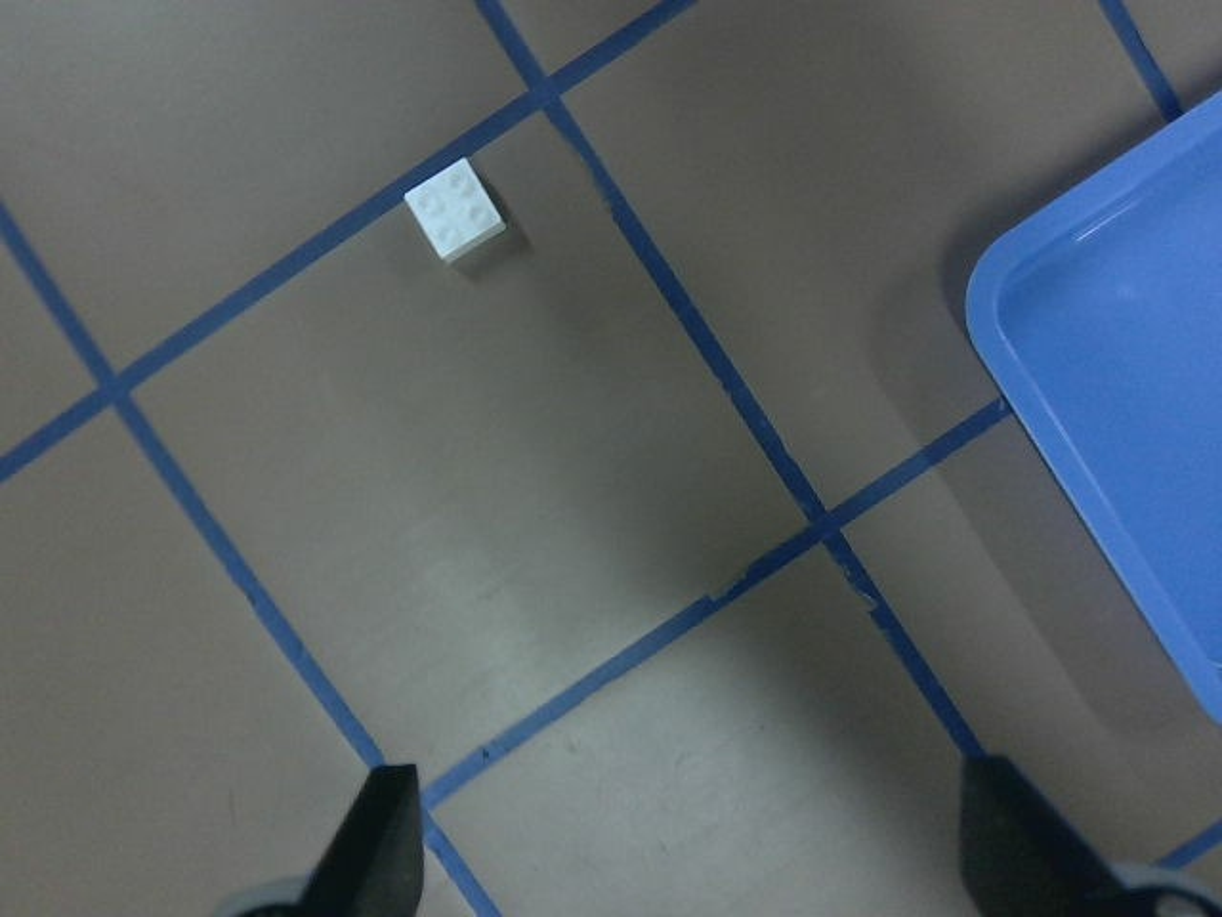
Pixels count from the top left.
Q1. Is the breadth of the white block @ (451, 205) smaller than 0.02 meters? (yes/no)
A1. No.

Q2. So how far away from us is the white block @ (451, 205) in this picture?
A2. 0.383 meters.

